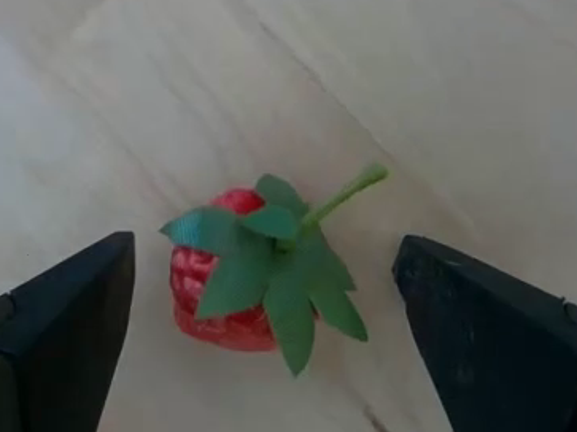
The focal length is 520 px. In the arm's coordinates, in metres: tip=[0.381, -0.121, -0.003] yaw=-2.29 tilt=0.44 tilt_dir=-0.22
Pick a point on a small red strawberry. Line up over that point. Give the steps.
Small red strawberry: at (259, 273)
Where the gripper would land: (271, 254)
Gap right in the image ≈ 0.000 m
Gap up in the image ≈ -0.001 m
Image right, in the arm's axes = (cos(yaw), sin(yaw)) = (cos(-2.29), sin(-2.29)) = (-0.659, -0.752)
Image up, in the arm's axes = (-sin(yaw), cos(yaw)) = (0.752, -0.659)
Move = gap right × image right + gap up × image up = 0.000 × (-0.659, -0.752) + (-0.001) × (0.752, -0.659) = (-0.001, 0.001) m
Target = tip + move = (0.381, -0.121) + (-0.001, 0.001) = (0.380, -0.120) m
Length of the move = √((-0.001)² + 0.001²) = 0.001 m
Lined up before moving (within 0.02 m)? 0.001 < 0.02, so yes
